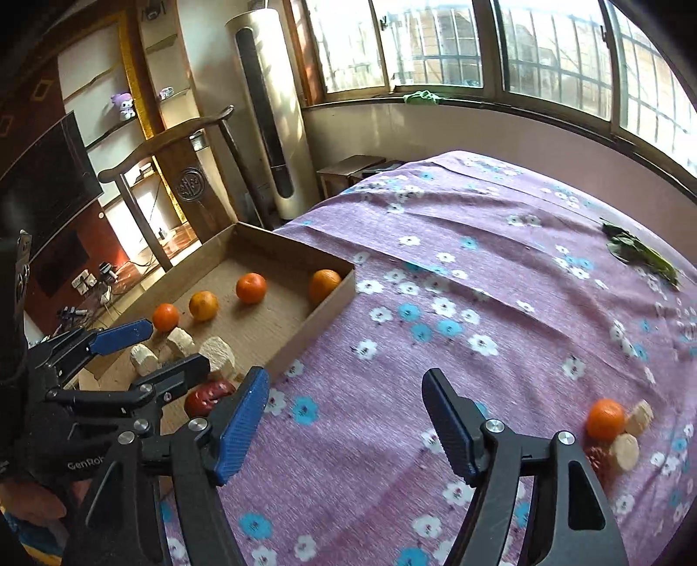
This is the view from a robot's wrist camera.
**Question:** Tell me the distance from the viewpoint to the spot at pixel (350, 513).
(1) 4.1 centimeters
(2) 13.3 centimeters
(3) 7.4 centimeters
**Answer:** (2) 13.3 centimeters

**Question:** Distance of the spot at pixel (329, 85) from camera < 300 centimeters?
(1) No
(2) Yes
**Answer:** (2) Yes

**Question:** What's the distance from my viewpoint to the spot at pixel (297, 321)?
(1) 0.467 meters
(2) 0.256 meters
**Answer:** (2) 0.256 meters

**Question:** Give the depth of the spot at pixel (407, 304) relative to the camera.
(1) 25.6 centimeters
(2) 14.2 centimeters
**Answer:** (1) 25.6 centimeters

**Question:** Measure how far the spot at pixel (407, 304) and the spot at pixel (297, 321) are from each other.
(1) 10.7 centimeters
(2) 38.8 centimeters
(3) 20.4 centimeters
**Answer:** (1) 10.7 centimeters

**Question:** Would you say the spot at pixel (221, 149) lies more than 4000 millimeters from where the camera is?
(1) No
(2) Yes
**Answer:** (1) No

